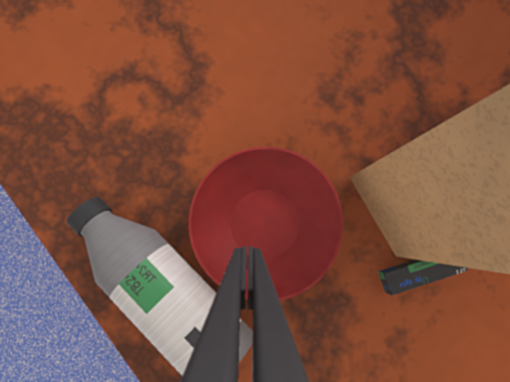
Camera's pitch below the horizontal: 83 deg
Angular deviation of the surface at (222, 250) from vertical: 46 deg
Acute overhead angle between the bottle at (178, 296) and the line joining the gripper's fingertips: 44 deg
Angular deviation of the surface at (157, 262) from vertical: 48 deg
